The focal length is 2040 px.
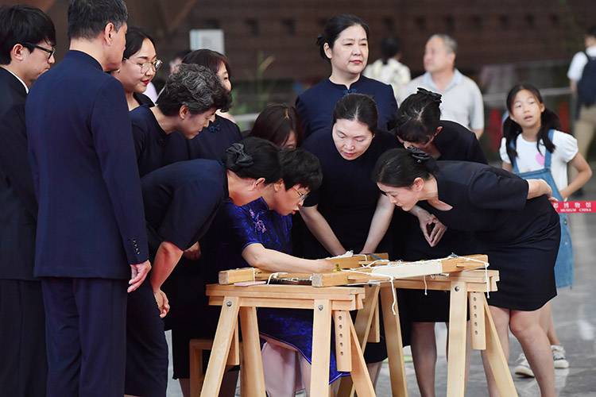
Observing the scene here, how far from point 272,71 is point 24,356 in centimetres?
1191

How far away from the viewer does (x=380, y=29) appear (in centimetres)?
1997

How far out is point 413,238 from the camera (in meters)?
7.57

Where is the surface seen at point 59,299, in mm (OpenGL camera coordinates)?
(-663, -282, -5691)

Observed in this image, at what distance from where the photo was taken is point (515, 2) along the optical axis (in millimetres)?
21953

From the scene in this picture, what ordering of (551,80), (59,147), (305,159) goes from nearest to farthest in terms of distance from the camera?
(59,147), (305,159), (551,80)

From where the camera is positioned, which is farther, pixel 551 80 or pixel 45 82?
pixel 551 80

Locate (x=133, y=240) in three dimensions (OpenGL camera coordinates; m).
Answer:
(-0.45, -0.11, -5.52)

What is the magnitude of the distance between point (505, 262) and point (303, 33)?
11.5m

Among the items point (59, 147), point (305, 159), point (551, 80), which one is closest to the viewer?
point (59, 147)

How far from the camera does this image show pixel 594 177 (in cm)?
2002

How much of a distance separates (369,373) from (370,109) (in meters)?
1.14

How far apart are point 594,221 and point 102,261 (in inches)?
442

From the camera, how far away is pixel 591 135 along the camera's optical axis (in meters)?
17.3

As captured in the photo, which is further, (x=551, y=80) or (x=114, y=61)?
(x=551, y=80)

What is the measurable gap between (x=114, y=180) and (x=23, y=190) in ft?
2.16

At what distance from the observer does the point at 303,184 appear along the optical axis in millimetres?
6562

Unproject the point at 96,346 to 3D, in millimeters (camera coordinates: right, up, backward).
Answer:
(-554, -407, -5617)

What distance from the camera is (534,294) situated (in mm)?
7172

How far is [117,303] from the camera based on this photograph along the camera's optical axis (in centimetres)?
567

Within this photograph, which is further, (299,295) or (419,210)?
(419,210)

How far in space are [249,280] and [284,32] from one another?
1194cm

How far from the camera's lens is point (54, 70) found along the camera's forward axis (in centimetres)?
564
